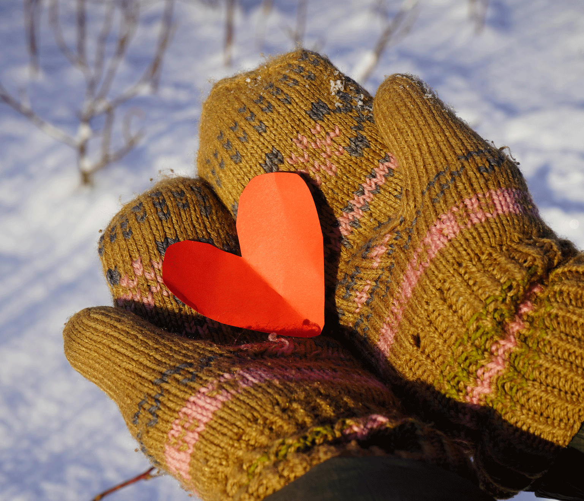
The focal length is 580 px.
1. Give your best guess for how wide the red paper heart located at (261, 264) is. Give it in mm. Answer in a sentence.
The width across the red paper heart located at (261, 264) works out to 68 mm.
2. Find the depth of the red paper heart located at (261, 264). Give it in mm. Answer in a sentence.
The red paper heart located at (261, 264) appears at a camera distance of 261 mm.
